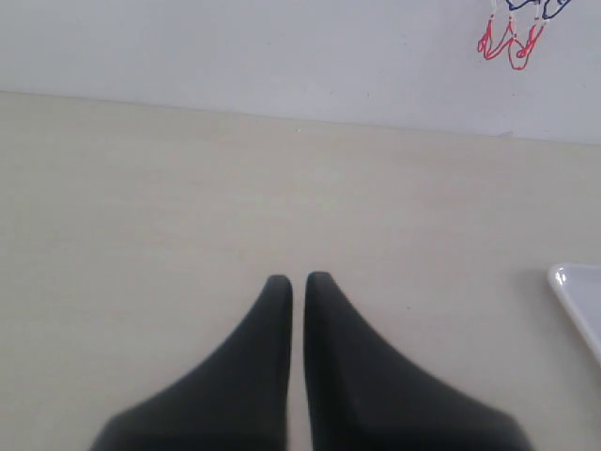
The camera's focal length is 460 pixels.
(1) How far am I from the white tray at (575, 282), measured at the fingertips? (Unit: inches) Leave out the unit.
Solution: 15.6
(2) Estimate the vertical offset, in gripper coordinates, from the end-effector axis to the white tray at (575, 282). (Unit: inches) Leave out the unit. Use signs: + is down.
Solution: 5.7
